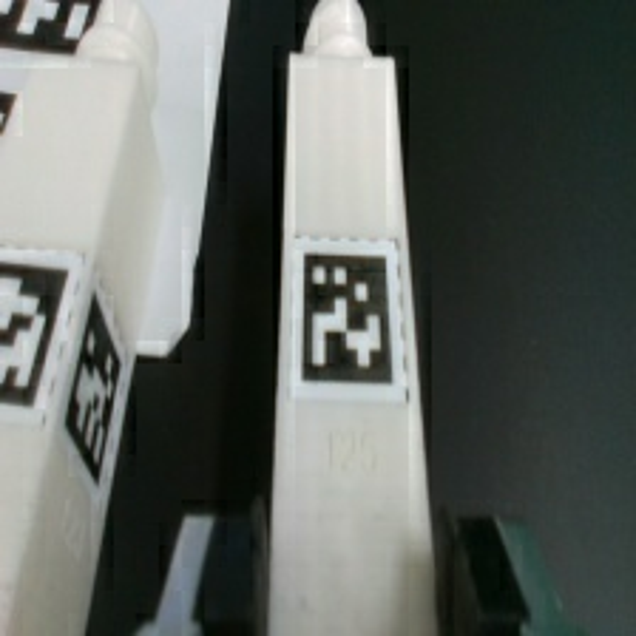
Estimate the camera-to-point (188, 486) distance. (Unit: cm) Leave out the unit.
11.7
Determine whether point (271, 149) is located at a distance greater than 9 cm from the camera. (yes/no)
Yes.
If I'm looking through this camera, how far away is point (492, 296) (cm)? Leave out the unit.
14.1
